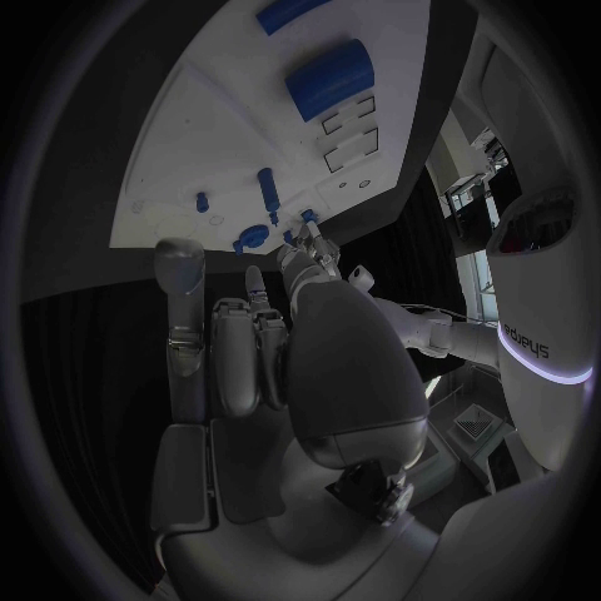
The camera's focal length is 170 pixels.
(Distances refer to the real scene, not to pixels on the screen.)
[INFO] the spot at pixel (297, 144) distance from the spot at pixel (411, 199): 149.5 cm
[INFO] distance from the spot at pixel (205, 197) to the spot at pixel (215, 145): 5.6 cm
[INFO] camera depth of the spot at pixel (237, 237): 31.6 cm
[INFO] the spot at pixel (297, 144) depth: 15.6 cm
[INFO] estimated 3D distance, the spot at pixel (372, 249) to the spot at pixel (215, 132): 140.2 cm
